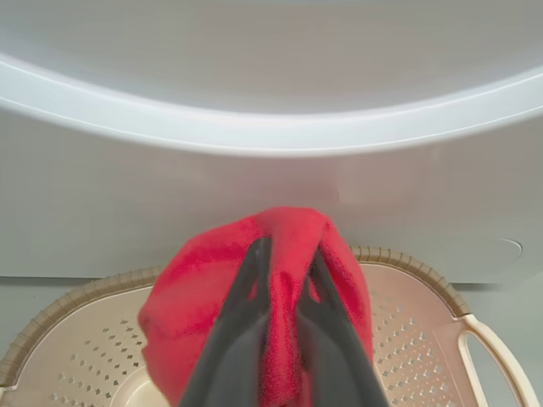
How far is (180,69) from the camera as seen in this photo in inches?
7.00

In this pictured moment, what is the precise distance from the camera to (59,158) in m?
0.202

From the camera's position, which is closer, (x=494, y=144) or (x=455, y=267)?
(x=494, y=144)

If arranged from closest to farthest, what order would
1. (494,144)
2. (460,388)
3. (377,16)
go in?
1. (377,16)
2. (494,144)
3. (460,388)

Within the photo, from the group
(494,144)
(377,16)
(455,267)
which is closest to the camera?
(377,16)

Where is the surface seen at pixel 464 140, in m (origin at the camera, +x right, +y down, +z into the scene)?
(0.099, -0.031, 0.196)

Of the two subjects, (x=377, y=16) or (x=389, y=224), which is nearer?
(x=377, y=16)

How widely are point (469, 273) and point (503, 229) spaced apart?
0.095 m

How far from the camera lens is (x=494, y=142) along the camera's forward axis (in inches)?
7.76

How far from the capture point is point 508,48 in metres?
0.168

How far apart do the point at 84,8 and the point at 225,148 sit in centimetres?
8.5

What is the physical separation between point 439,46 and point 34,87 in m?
0.180

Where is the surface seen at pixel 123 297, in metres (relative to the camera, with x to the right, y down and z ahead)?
(-0.090, 0.058, 0.249)

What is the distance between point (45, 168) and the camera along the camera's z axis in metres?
0.209

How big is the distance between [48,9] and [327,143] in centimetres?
13.4

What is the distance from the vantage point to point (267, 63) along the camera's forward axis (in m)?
0.176

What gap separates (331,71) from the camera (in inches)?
7.09

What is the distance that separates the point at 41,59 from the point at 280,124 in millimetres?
111

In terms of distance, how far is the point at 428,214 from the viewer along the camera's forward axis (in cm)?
26.6

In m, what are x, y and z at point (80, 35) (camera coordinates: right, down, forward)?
(-0.079, -0.069, 0.162)

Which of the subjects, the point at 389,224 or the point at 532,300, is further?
the point at 532,300

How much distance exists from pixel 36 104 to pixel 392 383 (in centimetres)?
30.8

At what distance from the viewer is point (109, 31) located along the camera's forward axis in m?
0.161
